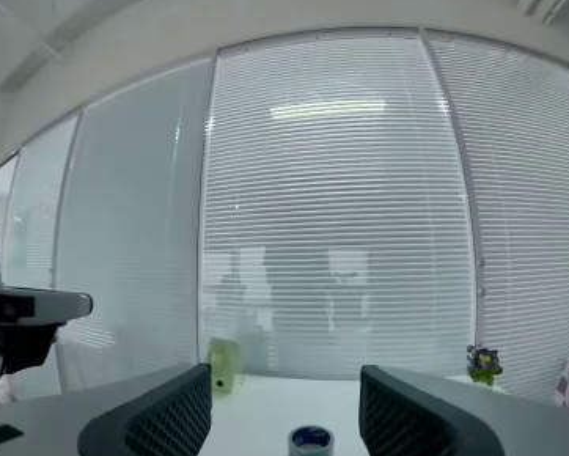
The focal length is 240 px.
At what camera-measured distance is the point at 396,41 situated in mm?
874

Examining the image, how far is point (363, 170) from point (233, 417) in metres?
0.850

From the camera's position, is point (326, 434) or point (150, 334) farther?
point (150, 334)

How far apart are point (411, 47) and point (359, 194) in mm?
766

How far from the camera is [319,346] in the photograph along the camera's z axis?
28.93 inches

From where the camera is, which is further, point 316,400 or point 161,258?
point 161,258

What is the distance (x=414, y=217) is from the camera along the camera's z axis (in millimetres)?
746

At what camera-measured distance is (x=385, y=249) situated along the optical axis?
74.9cm

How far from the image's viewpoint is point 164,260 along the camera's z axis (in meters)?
0.897

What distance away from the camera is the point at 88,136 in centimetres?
113.0

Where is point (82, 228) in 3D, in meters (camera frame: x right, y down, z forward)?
(-1.040, -0.010, 1.019)

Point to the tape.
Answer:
(313, 447)

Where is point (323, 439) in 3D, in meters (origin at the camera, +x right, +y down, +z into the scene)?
(0.074, 0.416, 0.364)

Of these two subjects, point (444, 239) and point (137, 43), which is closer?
point (444, 239)

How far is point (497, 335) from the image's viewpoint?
1.976 ft

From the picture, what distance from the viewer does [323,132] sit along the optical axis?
863 millimetres

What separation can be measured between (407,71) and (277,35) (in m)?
0.625

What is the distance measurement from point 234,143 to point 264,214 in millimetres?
326
